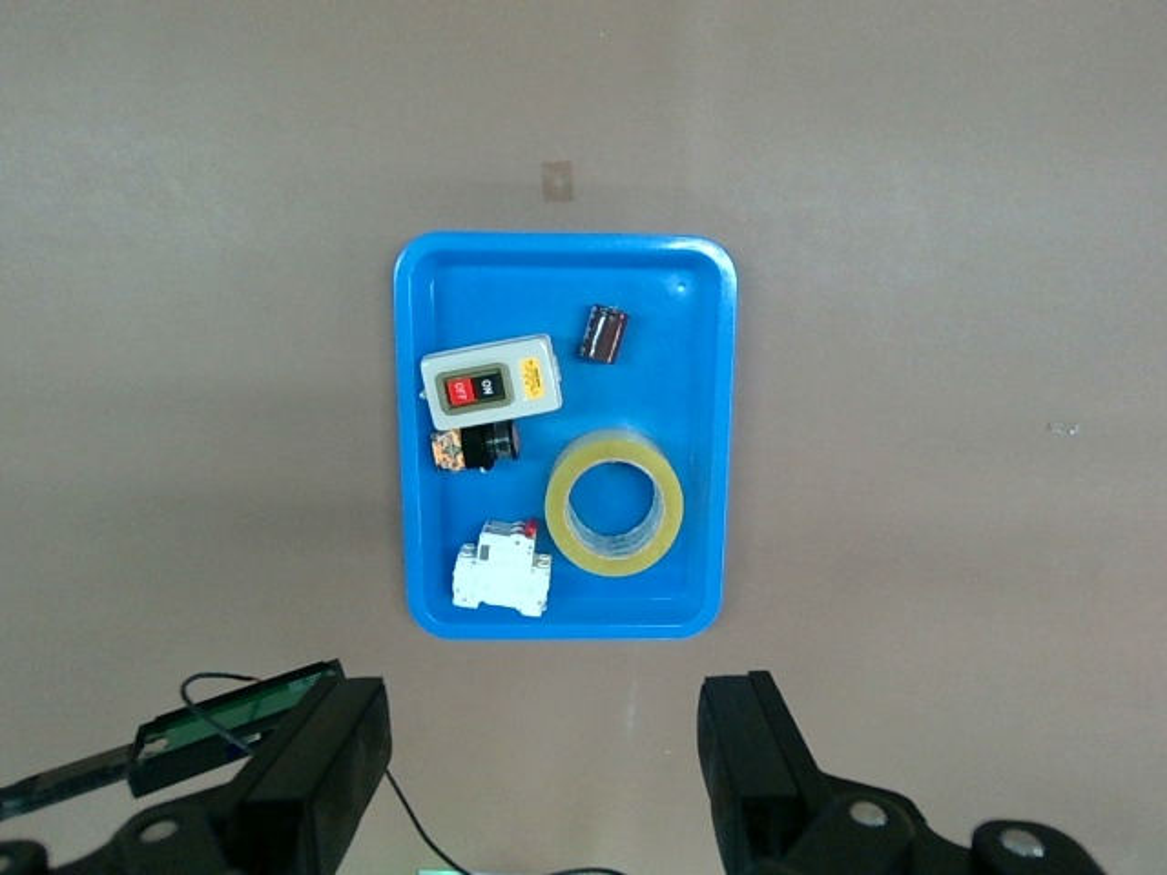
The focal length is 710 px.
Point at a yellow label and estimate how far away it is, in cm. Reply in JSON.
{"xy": [533, 378], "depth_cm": 53.4}
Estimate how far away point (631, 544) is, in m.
0.59
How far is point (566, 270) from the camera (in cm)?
56.6
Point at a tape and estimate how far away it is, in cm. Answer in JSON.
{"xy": [633, 551], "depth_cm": 57.7}
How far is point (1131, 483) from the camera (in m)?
0.61
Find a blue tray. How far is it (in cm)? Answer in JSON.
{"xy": [467, 290], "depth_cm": 56.7}
